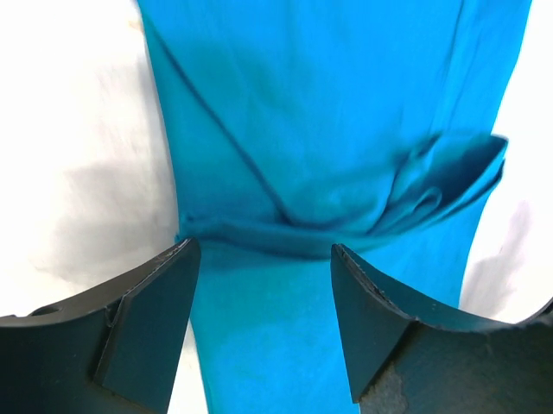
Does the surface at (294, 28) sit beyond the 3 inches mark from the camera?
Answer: yes
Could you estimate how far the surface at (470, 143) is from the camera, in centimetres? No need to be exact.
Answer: 22 centimetres
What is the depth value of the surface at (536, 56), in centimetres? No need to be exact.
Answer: 24 centimetres
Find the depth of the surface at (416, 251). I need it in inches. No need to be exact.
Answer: 9 inches
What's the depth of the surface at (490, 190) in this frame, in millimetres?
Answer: 231 millimetres
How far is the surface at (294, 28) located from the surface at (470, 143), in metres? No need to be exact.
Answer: 0.14 metres
